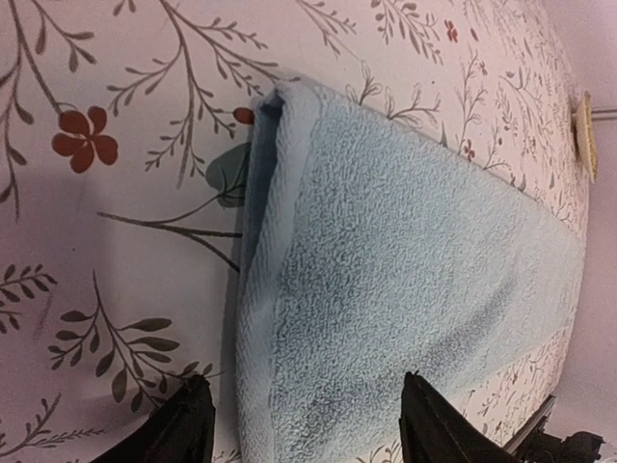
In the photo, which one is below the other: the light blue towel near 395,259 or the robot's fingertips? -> the robot's fingertips
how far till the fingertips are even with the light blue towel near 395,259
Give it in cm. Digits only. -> 5.5
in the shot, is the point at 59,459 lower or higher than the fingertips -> lower
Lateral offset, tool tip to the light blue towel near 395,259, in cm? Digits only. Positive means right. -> +3.8
